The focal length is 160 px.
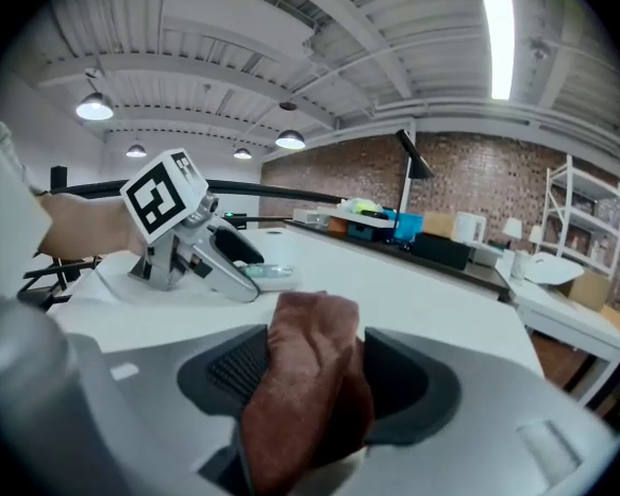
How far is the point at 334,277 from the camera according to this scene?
0.28m

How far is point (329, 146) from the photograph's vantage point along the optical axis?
357.9 centimetres

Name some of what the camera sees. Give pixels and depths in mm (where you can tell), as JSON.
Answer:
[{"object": "remote", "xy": [263, 268], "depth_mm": 205}, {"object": "cloth", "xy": [307, 389]}]

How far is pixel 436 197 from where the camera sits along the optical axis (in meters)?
2.06

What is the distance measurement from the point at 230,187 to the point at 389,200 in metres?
2.69

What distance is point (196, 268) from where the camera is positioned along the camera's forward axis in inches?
5.97

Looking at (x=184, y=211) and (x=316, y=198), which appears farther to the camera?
(x=316, y=198)

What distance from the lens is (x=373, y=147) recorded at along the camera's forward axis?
9.086 feet

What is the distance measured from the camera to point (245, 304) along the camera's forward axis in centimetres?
17.5

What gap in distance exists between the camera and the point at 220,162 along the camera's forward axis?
472.7 cm

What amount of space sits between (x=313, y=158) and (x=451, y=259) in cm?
436.3

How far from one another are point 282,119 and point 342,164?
197.5cm

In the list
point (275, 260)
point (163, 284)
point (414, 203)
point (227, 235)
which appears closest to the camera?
point (163, 284)

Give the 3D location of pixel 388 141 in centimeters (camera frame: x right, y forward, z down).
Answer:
(147.5, 252.4, -202.1)

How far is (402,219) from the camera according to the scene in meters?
0.85

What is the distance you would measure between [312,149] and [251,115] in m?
1.82

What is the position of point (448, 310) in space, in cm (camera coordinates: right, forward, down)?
(21.4, 19.2, 9.5)

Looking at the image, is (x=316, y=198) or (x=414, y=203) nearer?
(x=316, y=198)
